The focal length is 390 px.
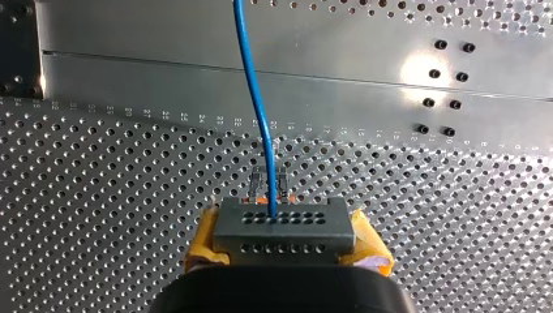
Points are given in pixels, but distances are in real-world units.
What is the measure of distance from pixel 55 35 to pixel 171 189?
0.201 meters

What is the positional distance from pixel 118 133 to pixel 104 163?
0.131ft

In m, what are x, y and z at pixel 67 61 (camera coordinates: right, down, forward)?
(-0.222, -0.111, 0.416)

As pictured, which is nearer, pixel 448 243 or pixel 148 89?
pixel 148 89

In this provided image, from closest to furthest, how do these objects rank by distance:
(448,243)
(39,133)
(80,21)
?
1. (80,21)
2. (39,133)
3. (448,243)

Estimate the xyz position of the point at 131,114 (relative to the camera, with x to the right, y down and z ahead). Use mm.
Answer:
(-162, -59, 434)

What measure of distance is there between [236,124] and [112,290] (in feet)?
0.883

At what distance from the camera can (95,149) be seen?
448mm

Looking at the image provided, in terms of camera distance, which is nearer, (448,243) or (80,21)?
(80,21)

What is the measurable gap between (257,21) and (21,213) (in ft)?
1.170

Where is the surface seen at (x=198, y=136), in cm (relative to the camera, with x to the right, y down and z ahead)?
(-8.9, -3.5, 44.2)

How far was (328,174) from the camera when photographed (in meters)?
0.457

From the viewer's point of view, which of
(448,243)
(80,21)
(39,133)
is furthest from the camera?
(448,243)

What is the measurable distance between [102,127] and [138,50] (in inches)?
3.75

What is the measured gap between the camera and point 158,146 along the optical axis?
445mm

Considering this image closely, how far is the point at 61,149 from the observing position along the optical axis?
0.444 metres

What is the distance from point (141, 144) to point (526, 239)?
1.562 ft

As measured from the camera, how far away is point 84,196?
46.1 centimetres

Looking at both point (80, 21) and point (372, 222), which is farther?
point (372, 222)

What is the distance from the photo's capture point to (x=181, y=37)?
410mm

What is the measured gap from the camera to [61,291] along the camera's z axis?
50.3 cm

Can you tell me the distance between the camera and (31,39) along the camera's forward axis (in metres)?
0.405

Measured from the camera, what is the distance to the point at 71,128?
0.438 meters
